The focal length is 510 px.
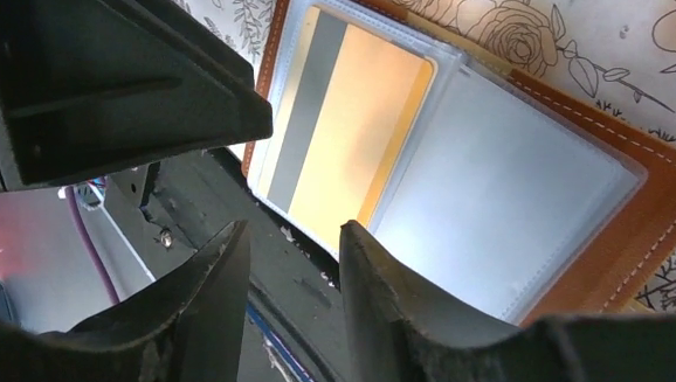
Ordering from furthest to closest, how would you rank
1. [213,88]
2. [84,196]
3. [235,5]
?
[84,196] > [235,5] > [213,88]

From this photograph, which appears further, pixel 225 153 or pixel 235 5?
pixel 225 153

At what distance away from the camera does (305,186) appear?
20.8cm

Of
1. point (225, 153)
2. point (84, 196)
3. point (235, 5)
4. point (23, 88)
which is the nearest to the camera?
point (23, 88)

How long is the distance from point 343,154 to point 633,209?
0.096 metres

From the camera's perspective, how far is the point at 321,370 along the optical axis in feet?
0.826

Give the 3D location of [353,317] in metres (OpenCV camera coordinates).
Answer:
(0.003, 0.028, 0.115)

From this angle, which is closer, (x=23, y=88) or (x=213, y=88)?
(x=23, y=88)

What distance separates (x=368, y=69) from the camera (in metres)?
0.175

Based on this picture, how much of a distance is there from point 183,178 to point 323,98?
0.445 ft

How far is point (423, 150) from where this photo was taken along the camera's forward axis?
17.0 centimetres

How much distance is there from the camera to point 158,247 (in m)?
0.322

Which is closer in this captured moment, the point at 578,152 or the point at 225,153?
the point at 578,152

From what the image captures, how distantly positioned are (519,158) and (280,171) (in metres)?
0.102

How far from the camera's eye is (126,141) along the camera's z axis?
0.500 feet

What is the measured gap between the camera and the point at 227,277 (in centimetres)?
10.4

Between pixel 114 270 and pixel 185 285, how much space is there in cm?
33.1

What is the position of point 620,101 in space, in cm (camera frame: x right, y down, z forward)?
(7.6, -2.4, 14.2)

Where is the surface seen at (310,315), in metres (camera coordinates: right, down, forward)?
(-0.014, 0.060, 0.248)

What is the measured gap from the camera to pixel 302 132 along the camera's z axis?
0.659ft

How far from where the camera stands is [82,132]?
0.146 meters

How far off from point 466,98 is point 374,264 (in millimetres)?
73

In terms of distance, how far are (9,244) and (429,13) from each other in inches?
23.68
